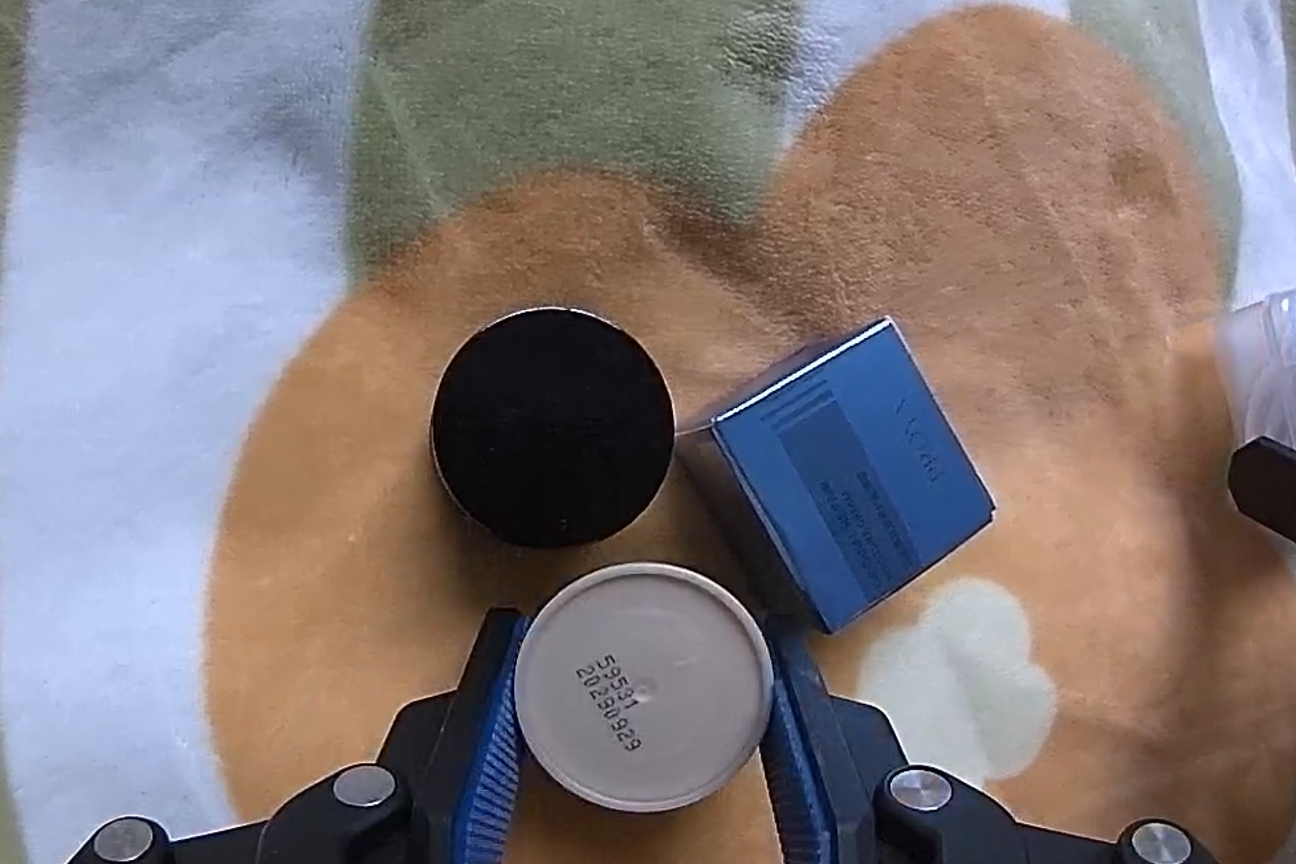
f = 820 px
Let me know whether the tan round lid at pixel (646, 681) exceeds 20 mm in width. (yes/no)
yes
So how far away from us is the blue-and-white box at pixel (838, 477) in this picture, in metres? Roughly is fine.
0.11
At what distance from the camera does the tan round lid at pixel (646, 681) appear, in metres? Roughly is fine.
0.10
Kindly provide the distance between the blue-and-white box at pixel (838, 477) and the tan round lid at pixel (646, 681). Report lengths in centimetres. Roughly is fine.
4
